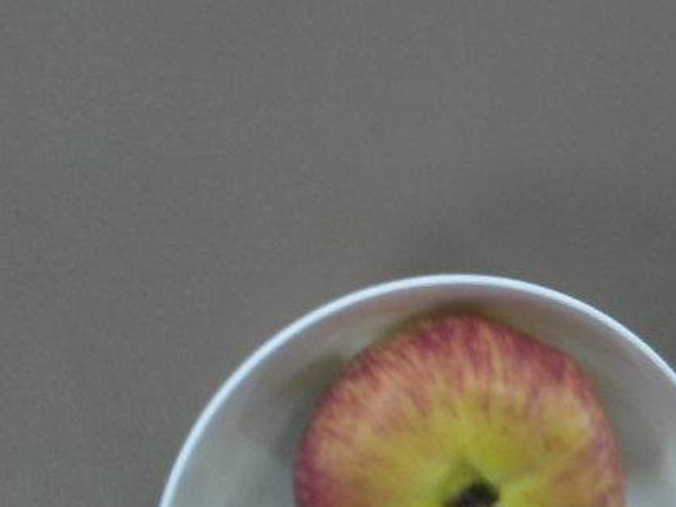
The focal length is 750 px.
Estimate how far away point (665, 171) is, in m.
0.20
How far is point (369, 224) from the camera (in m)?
0.20
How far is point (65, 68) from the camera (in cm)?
20.1
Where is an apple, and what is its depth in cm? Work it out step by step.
Pixel: (459, 451)
Opposite edges: (300, 445), (615, 445)
Size in the image = 615 - 300 = 315 px
Actual size ≈ 6.9 cm
Distance = focal length · actual size / size in the image = 750 · 6.9 / 315 = 16.4 cm
